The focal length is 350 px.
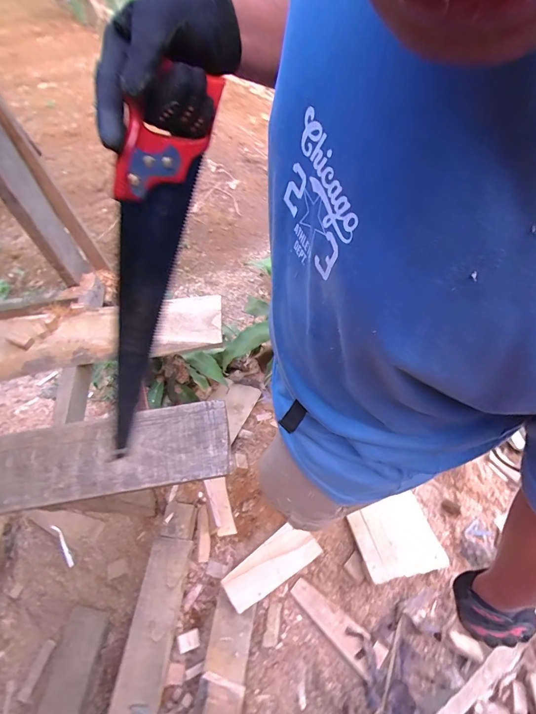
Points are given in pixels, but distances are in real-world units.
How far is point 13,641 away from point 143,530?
0.496 metres

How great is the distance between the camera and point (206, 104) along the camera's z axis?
1.094 ft

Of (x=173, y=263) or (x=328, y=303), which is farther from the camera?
(x=173, y=263)

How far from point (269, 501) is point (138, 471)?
0.678 metres

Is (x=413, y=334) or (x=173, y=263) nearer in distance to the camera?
(x=413, y=334)

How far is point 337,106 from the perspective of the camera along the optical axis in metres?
0.215

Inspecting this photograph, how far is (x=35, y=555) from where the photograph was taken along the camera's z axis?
4.021ft

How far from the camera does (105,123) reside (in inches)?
11.86

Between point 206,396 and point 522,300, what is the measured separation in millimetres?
1324

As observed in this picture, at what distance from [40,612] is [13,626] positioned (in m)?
0.082

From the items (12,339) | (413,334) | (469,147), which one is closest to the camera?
(469,147)

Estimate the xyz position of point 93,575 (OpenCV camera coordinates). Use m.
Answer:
(-0.580, 0.728, 1.160)

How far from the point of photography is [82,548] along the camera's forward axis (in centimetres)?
121.1

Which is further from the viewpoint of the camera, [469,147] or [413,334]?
[413,334]

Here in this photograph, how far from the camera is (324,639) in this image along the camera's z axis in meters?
1.051

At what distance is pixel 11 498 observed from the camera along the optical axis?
0.660m

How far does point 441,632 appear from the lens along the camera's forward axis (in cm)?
108.7

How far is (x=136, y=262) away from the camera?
370mm

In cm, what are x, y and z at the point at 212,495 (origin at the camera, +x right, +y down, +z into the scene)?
(-19.4, 48.3, 121.7)

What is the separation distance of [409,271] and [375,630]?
1248 millimetres

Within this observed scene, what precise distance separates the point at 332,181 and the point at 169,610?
46.91 inches

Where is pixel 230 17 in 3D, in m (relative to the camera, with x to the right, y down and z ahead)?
(-0.036, -0.323, 0.331)

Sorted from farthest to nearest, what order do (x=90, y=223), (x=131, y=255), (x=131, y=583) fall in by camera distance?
1. (x=90, y=223)
2. (x=131, y=583)
3. (x=131, y=255)
